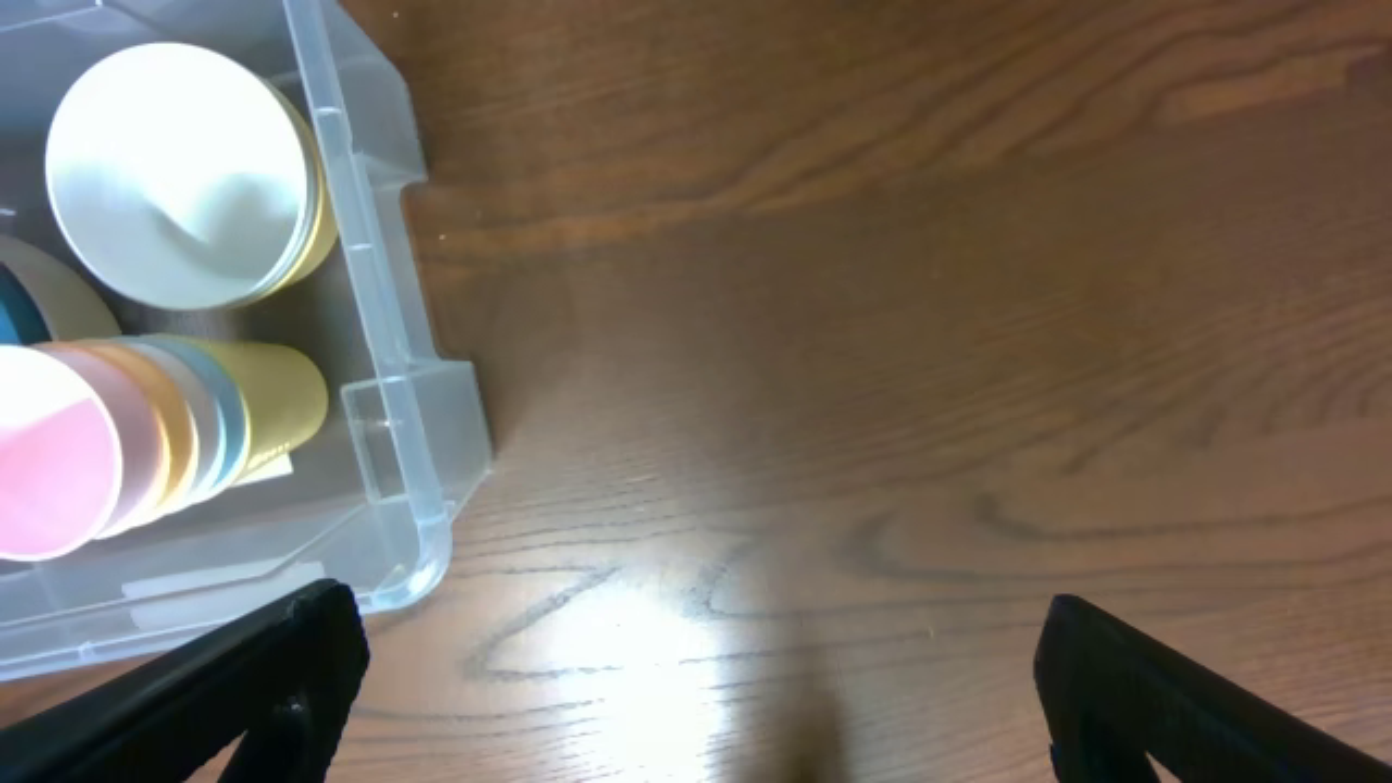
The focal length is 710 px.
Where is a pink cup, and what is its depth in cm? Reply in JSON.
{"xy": [59, 444], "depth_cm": 24.2}
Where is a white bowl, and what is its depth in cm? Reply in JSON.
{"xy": [181, 170], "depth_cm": 34.4}
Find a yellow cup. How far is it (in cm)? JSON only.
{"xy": [283, 388], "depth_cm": 34.9}
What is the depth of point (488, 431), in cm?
40.5
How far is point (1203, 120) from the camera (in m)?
0.374
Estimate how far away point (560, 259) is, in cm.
39.2
